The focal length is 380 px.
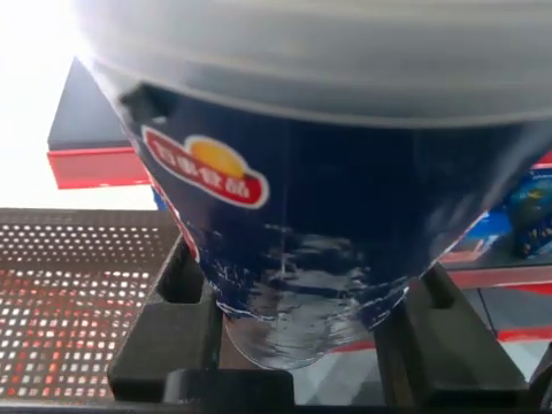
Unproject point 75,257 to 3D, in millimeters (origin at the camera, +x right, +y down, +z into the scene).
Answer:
(-213, 53, 388)

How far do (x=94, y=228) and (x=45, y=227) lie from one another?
52 mm

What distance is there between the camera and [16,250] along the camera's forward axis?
0.383 metres

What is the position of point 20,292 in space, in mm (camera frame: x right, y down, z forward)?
(-269, 90, 380)

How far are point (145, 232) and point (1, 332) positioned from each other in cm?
17.5

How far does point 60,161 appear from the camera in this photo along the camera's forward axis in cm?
34.4

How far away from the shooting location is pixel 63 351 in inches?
14.38

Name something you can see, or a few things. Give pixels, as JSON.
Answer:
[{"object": "can", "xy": [309, 219]}]

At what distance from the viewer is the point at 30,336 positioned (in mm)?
366

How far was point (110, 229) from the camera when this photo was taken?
380 millimetres

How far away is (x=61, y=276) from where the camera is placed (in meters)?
0.389

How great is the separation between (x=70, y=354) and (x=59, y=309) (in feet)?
0.157

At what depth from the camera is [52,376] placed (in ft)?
1.159

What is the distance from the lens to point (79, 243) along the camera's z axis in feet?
1.260

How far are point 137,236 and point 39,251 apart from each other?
0.349 feet
